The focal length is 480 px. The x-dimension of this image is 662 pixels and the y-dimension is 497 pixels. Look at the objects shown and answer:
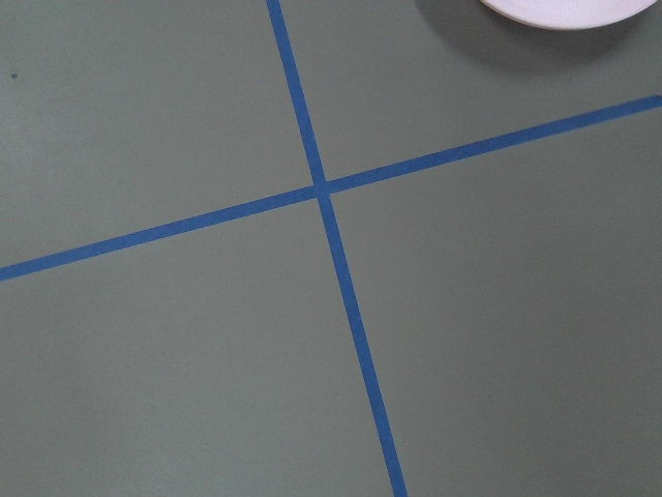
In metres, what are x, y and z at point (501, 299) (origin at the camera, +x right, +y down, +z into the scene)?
(0.133, 0.038, 0.374)

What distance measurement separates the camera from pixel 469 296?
375mm

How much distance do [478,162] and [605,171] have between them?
0.323 ft

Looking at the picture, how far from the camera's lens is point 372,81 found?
15.09 inches

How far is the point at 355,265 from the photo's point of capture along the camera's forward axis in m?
0.380

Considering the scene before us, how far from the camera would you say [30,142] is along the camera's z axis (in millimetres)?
394

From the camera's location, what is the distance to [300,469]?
376mm

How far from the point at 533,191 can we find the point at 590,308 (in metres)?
0.100

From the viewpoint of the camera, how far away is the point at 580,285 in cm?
37.2

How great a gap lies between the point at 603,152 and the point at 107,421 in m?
0.447

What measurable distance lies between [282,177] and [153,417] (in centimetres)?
21.7

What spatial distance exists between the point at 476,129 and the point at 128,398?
349 millimetres

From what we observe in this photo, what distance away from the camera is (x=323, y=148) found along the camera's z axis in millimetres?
384

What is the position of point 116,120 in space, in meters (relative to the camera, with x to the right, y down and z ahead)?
(-0.175, -0.106, 0.391)

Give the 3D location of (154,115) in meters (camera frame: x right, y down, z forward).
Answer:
(-0.143, -0.110, 0.390)

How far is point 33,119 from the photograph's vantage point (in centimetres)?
39.4

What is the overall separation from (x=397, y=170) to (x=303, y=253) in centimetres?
9.9

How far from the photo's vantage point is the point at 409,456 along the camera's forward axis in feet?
1.224
